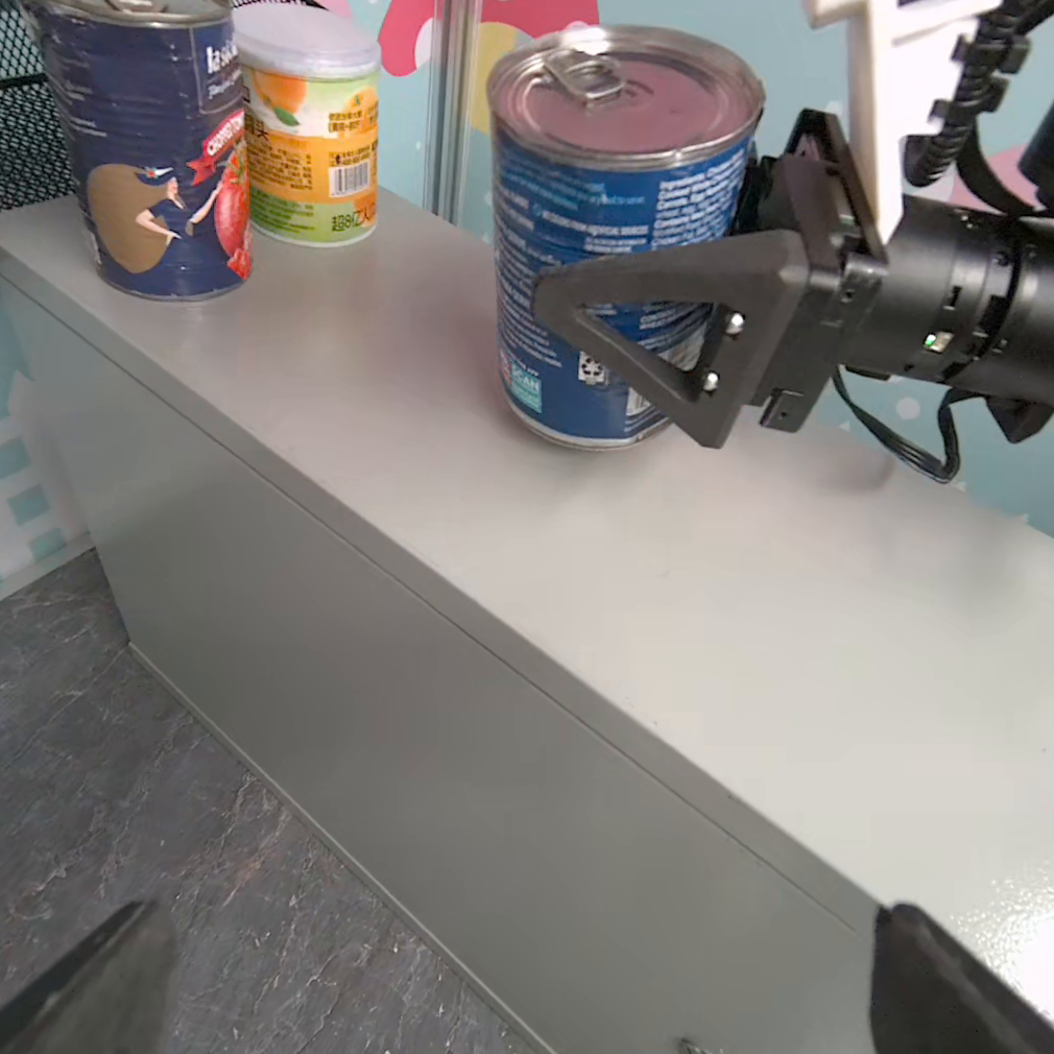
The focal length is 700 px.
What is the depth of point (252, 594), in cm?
36.5
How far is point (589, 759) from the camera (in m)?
0.25
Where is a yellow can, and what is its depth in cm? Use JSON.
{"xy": [306, 50], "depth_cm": 33.1}
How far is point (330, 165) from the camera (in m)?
0.36
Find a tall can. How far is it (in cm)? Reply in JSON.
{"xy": [132, 24], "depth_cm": 25.9}
